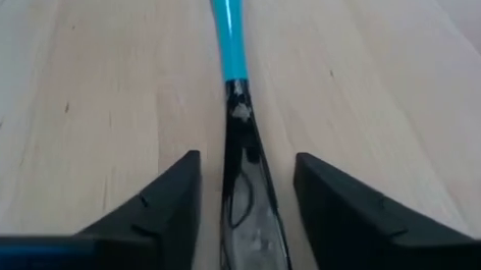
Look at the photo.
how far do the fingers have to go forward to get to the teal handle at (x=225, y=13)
1.5 in
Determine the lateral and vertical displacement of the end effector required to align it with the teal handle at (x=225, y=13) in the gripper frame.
0.4 in left; 1.8 in up
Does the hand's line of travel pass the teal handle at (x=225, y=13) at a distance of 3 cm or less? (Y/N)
N
